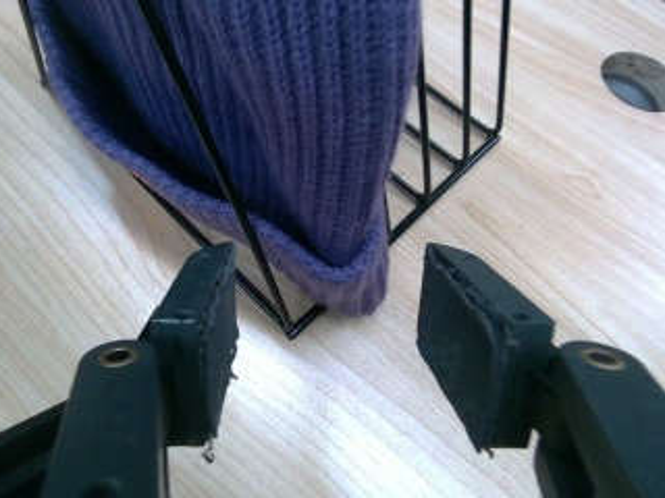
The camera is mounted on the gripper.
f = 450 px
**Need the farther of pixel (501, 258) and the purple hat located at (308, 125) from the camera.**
For pixel (501, 258) versus the purple hat located at (308, 125), the deeper object is pixel (501, 258).

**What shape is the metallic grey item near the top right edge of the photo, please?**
It looks round, like a disc.

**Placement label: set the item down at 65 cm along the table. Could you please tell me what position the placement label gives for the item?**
The label gives a position of 65 cm along the table.

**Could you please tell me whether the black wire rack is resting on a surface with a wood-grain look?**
Yes, it is.

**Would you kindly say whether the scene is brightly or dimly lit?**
Fairly brightly lit.

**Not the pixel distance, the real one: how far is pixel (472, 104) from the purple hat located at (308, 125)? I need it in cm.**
distance from pixel (472, 104) to the purple hat located at (308, 125) is roughly 18.1 centimeters

